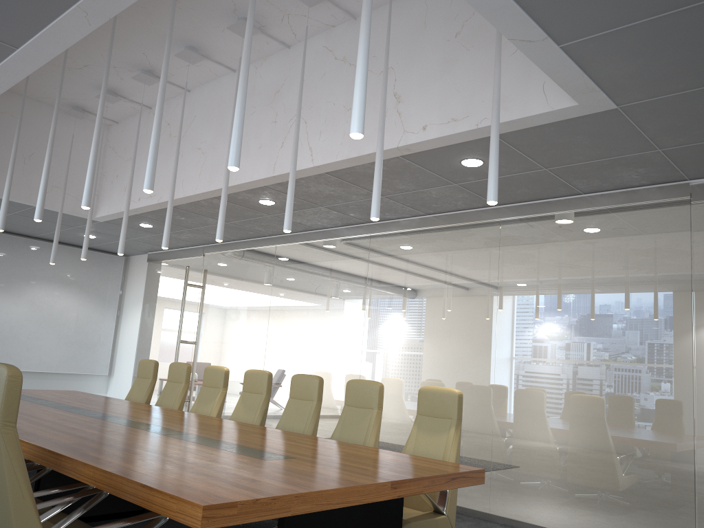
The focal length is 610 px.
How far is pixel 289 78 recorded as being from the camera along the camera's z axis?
6.74 metres

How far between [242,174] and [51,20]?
330 centimetres

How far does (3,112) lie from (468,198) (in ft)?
21.7

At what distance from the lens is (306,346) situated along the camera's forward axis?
351 inches

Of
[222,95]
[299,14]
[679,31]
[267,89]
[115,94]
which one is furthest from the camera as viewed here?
[115,94]

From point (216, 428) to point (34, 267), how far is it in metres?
8.07

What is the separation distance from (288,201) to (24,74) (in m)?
2.23

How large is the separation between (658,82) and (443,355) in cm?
414

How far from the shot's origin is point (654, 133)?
4785 millimetres

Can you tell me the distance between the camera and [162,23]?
6.56 m

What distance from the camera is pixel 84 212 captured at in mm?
9350

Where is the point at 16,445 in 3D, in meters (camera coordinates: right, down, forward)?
(-1.44, 0.77, 2.61)

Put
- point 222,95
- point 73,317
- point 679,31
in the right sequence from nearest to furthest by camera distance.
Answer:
point 679,31 → point 222,95 → point 73,317

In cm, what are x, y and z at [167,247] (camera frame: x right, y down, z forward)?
(-201, -18, 664)

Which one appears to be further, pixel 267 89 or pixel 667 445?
pixel 267 89

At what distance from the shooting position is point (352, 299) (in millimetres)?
8478

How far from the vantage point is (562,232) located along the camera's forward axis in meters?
6.58

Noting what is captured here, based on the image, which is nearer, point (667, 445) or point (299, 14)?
point (667, 445)

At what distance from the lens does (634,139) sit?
4944mm

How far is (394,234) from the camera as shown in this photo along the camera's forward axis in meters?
8.17

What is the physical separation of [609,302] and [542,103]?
2.50 meters

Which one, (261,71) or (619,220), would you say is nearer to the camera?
(619,220)

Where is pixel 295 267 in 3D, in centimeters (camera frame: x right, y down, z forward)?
(-86, 5, 939)
